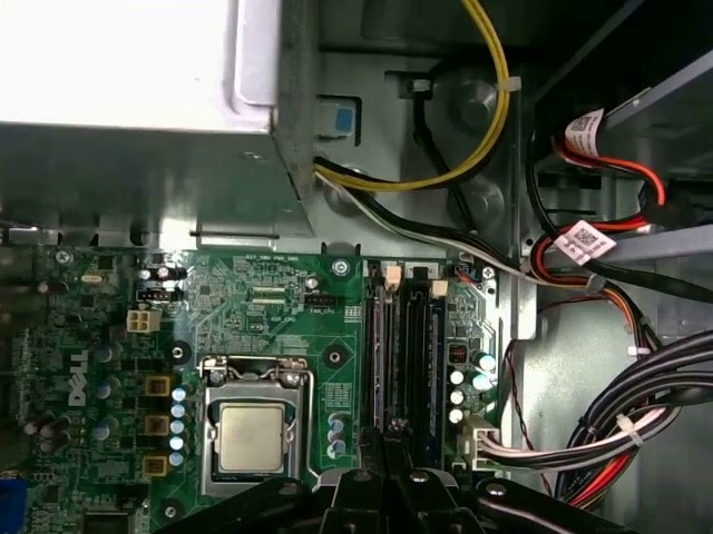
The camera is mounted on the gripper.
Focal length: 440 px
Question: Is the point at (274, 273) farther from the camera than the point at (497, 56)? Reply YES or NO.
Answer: YES

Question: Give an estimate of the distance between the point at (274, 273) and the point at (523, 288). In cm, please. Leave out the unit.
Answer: 12.5

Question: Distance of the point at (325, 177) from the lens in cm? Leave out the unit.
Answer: 20.6

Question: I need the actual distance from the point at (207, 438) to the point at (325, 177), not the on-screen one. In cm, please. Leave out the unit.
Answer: 13.3

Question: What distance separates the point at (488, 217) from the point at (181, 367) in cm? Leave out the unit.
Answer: 17.0

